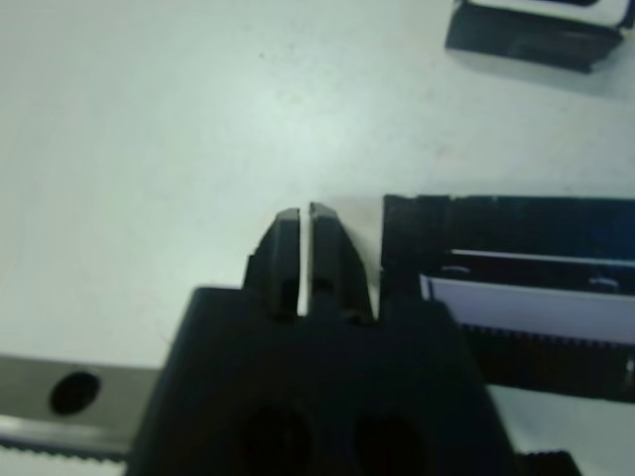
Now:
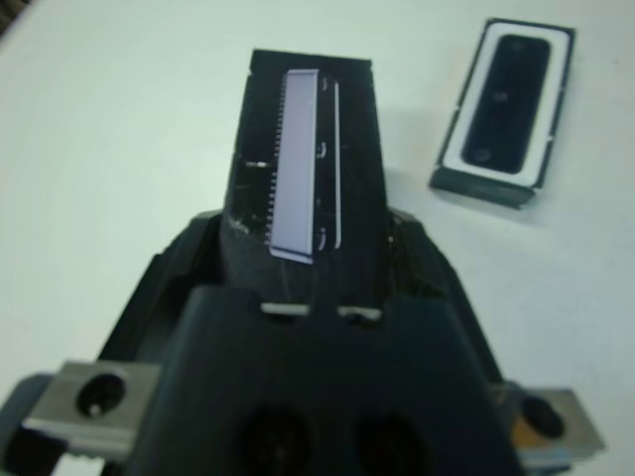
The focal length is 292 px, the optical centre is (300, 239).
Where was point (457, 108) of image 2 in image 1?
out of view
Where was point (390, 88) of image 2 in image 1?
out of view
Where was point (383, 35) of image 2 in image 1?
out of view
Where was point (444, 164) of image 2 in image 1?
[471, 0]
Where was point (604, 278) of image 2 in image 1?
out of view
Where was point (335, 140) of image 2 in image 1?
out of view
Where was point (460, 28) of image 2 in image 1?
out of view
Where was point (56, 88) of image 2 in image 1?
out of view
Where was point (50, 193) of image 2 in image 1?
out of view
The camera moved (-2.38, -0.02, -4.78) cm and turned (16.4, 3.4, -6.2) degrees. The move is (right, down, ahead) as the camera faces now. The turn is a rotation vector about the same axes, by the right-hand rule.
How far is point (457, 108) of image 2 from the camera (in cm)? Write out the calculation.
Match in image 1: out of view, so can't triangulate
Depth ≈ 16.4 cm
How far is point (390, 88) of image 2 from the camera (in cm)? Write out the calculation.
Match in image 1: out of view, so can't triangulate
Depth ≈ 20.5 cm
